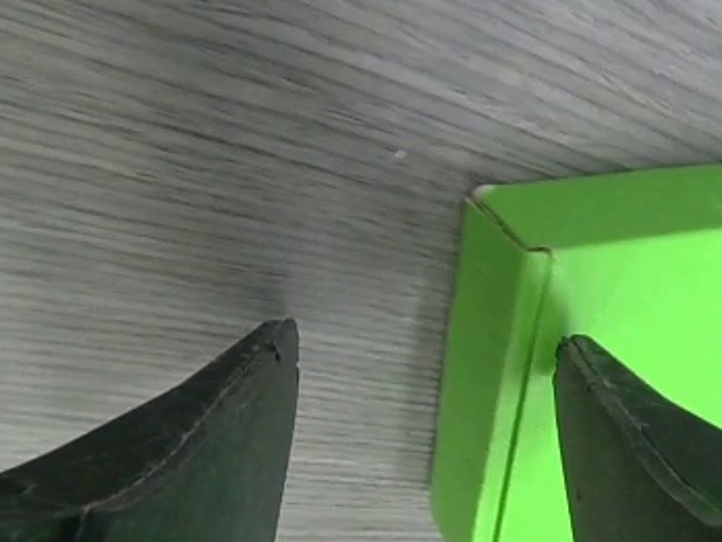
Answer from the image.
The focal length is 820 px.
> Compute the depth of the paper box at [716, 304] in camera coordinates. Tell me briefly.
About 15.9 centimetres from the camera.
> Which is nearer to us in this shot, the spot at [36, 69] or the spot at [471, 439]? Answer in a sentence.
That would be the spot at [36, 69].
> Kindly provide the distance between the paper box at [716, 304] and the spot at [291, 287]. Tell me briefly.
Straight line: 8.5 centimetres.
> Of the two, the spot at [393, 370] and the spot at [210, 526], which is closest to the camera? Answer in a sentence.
The spot at [210, 526] sits closer.
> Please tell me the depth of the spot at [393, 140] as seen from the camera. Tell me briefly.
About 14.5 centimetres.
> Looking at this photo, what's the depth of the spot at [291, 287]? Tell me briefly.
15.3 centimetres from the camera.
